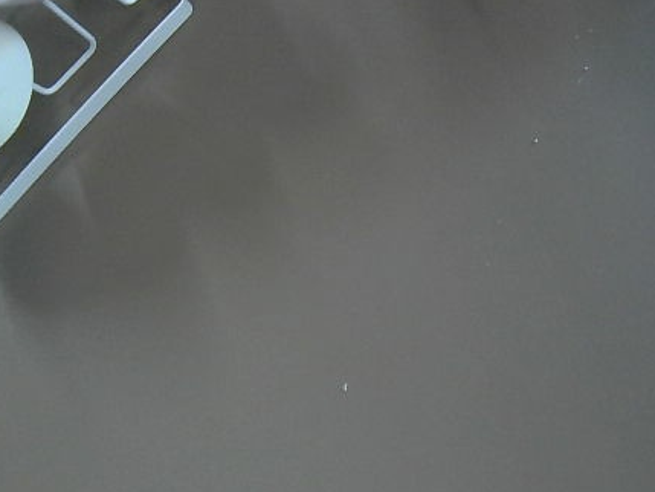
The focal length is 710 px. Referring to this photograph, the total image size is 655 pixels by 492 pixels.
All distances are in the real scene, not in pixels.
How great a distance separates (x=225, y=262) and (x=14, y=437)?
0.534 ft

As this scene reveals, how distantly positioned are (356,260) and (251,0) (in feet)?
0.569

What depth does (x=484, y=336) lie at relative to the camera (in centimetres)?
38.4

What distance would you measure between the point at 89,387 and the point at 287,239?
5.73 inches

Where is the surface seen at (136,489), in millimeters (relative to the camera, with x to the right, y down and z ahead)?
(-109, 139, 404)

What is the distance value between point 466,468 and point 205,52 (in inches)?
11.29

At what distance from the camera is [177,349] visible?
1.354 feet

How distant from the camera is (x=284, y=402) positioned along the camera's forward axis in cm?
39.7

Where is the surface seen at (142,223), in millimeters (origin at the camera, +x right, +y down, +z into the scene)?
(-110, -13, 429)

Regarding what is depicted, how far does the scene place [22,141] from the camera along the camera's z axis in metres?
0.450

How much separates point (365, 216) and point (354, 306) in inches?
2.04

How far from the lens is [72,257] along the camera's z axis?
43.3 centimetres

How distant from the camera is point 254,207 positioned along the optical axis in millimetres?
418

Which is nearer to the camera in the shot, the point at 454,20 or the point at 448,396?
the point at 448,396

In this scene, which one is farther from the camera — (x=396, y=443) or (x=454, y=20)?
(x=454, y=20)

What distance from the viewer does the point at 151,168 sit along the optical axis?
1.422ft

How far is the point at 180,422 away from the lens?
0.406 metres

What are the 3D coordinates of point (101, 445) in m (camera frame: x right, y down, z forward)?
(-0.131, 0.115, 0.412)

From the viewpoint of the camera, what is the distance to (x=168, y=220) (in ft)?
1.399

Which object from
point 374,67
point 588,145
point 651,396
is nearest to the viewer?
point 651,396

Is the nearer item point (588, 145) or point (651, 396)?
point (651, 396)

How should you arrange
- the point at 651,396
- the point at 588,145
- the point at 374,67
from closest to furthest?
the point at 651,396 < the point at 588,145 < the point at 374,67

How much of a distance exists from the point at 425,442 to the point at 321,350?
7.6cm
